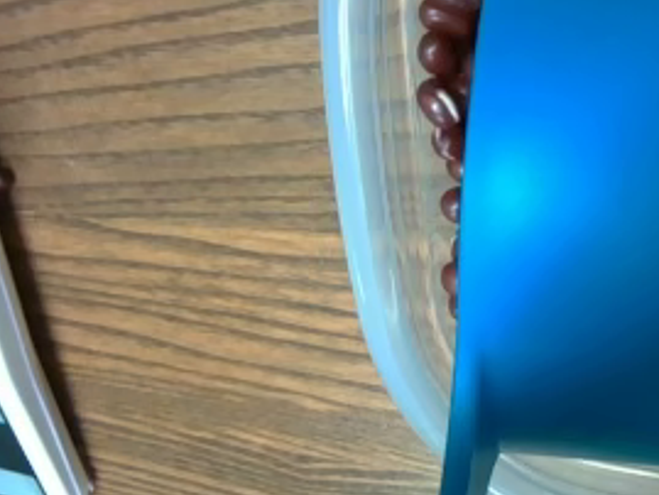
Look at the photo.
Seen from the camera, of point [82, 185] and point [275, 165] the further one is point [82, 185].
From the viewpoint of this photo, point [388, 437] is 22.2 centimeters away.
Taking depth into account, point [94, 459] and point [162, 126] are 13.2 centimeters apart.
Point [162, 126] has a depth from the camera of 21.8 centimeters.
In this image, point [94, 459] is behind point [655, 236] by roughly 20.3 centimeters.
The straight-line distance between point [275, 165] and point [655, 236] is 13.2 centimeters.
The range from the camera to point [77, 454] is 29.0 centimeters.
